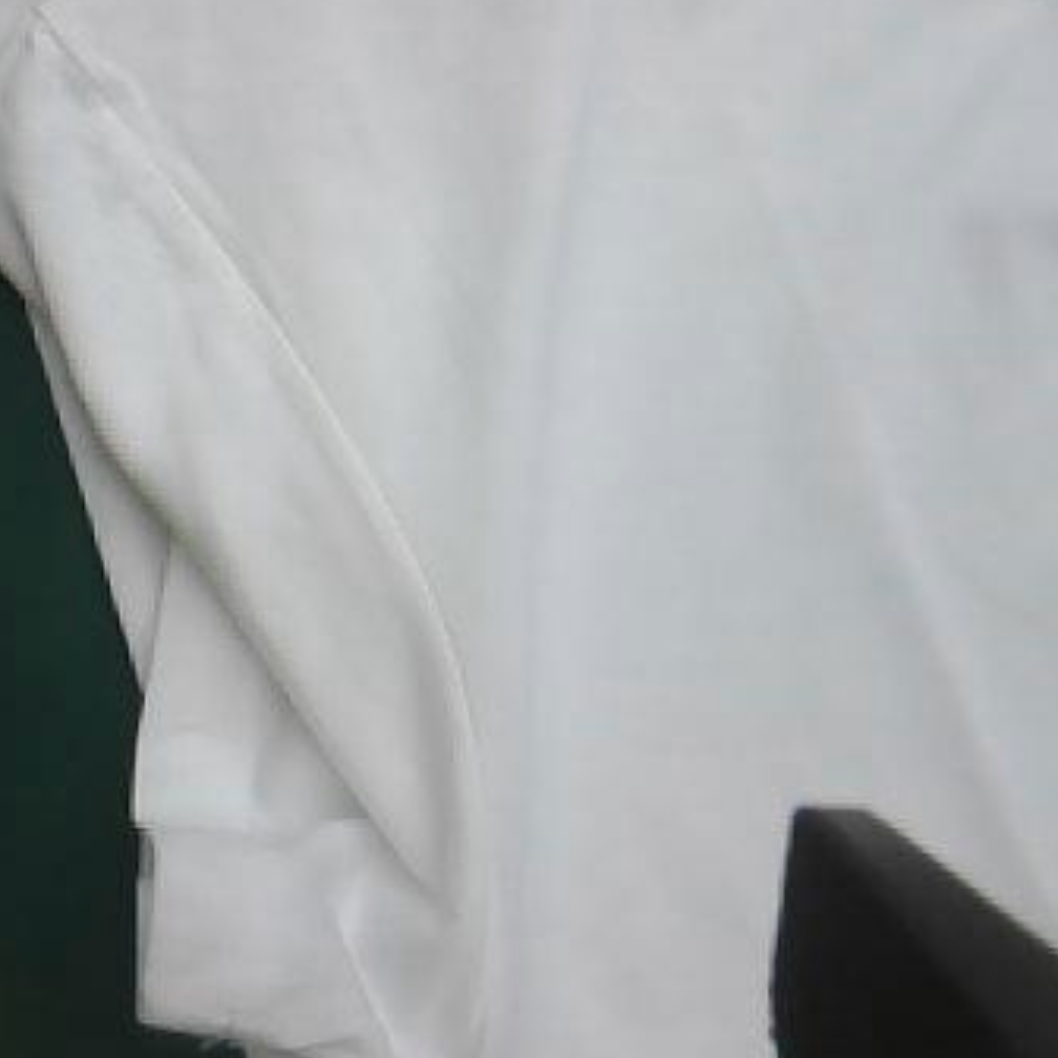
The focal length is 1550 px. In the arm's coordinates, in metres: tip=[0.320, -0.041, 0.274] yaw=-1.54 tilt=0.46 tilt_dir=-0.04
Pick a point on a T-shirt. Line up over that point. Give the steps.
T-shirt: pixel (776, 398)
Going straight down, the gripper lands at: (335, 760)
Offset right in the picture ≈ 0.094 m
Offset up in the picture ≈ 0.071 m
Picture right, in the arm's axes = (cos(yaw), sin(yaw)) = (cos(-1.54), sin(-1.54)) = (0.031, -1.000)
Picture up, in the arm's axes = (-sin(yaw), cos(yaw)) = (1.000, 0.031)
Move = offset right * picture right + offset up * picture up = 0.094 * (0.031, -1.000) + 0.071 * (1.000, 0.031) = (0.074, -0.092) m
Goal = tip + move = (0.320, -0.041) + (0.074, -0.092) = (0.394, -0.133) m
Length of the move = sqrt(0.074^2 + (-0.092)^2) = 0.118 m
Already lined up (within 0.02 m)? 0.118 >= 0.02, so no
